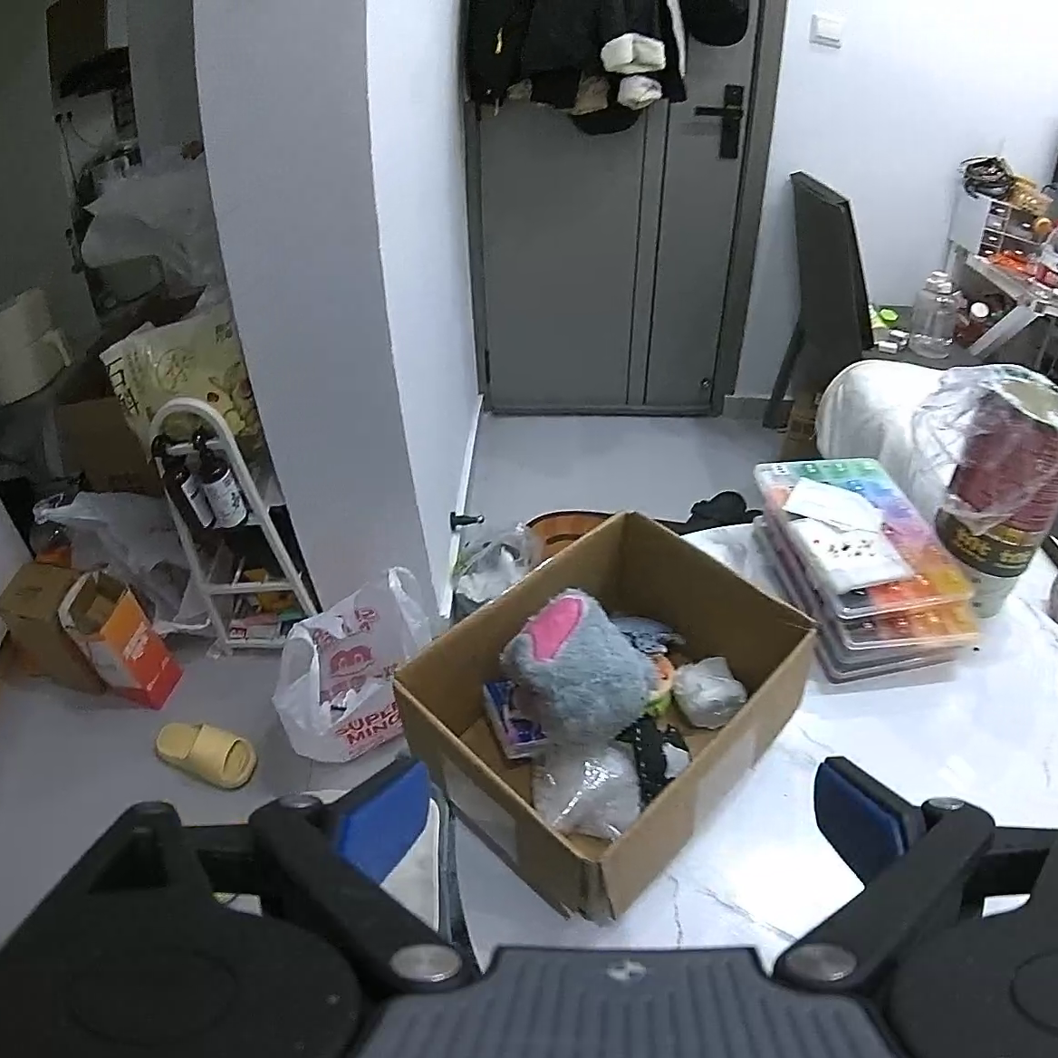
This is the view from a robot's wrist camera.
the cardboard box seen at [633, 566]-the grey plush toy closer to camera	the grey plush toy
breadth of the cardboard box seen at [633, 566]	22.2 cm
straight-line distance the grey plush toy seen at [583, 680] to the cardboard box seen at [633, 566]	15.3 cm
